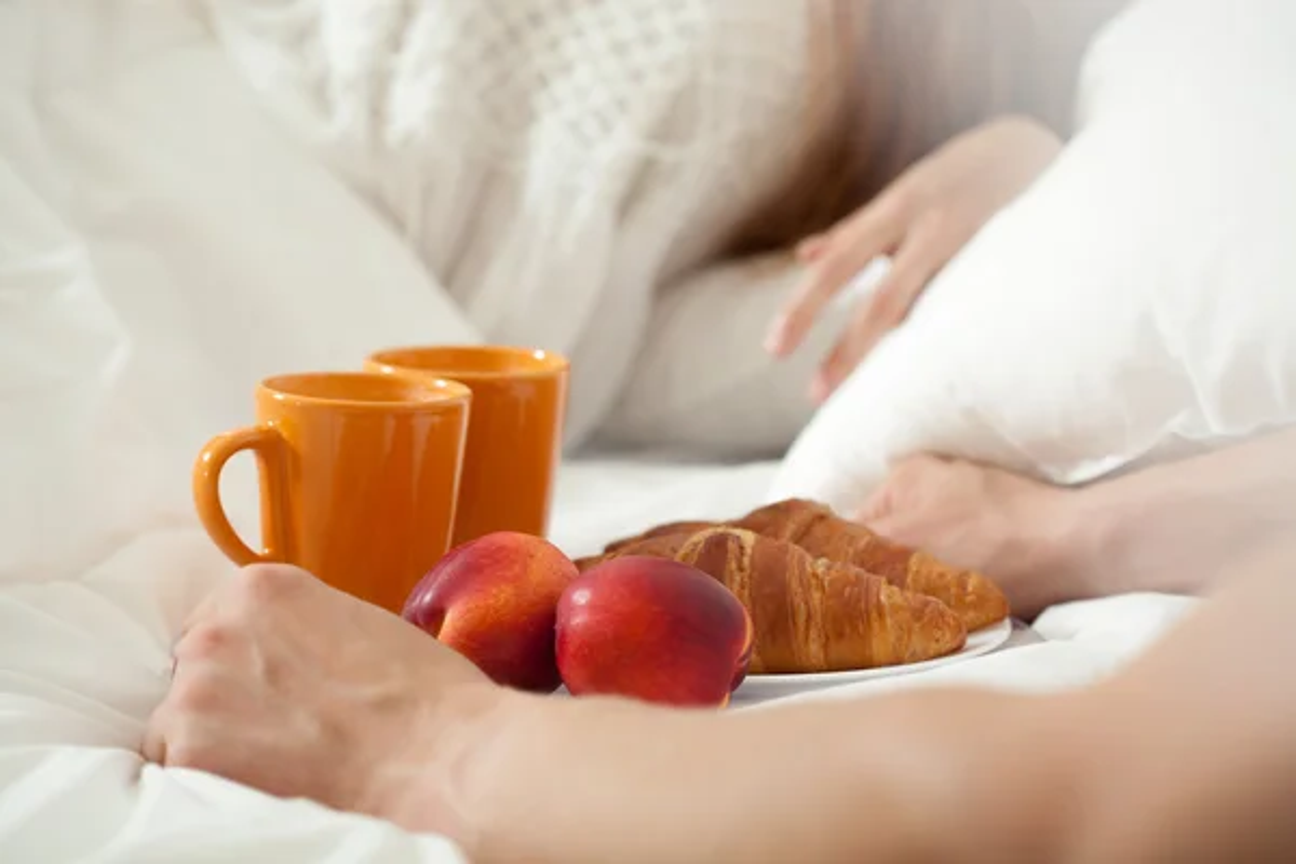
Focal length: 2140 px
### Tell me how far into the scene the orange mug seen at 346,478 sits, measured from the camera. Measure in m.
Roughly 0.870 m.

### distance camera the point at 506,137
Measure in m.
Depth: 1.302 m.

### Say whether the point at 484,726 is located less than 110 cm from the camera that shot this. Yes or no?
yes

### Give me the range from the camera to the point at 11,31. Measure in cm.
Maybe 115.2 cm.

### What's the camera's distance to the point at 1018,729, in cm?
It's roughly 65.4 cm from the lens.

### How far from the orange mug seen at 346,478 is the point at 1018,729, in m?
Straight line: 0.328 m.

